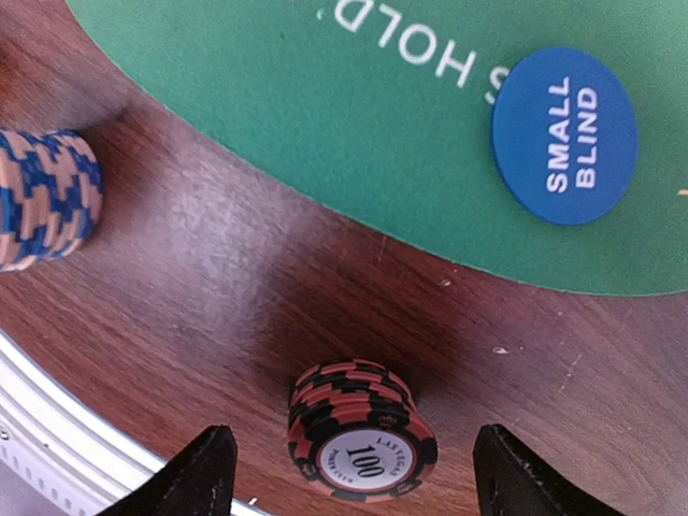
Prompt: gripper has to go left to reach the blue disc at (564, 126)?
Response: No

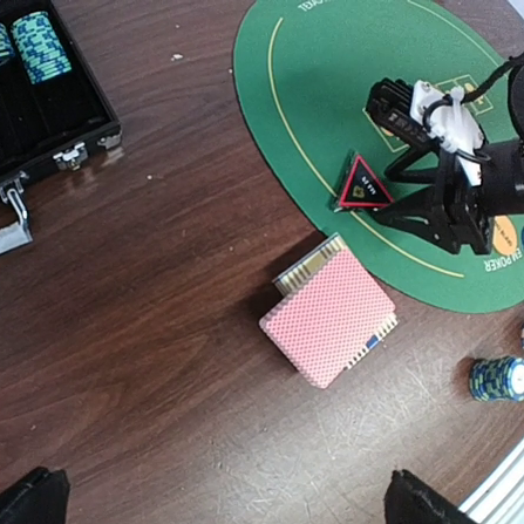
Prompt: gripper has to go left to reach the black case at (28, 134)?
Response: Yes

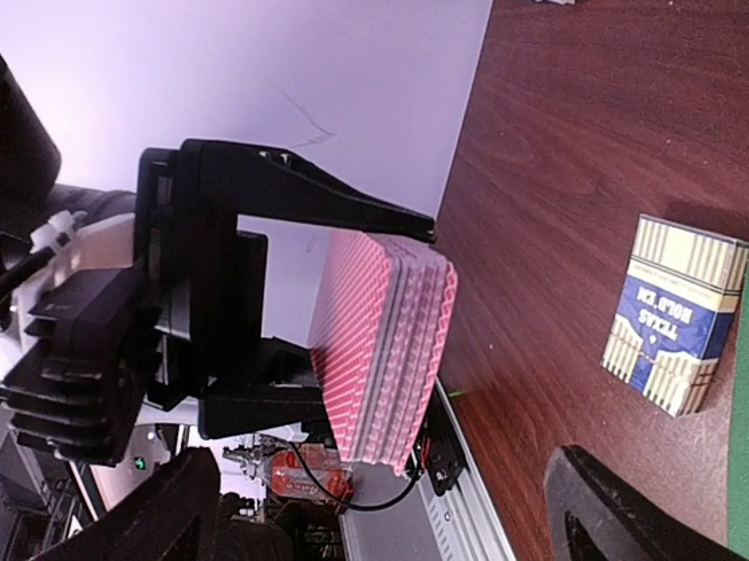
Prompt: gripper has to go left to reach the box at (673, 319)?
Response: No

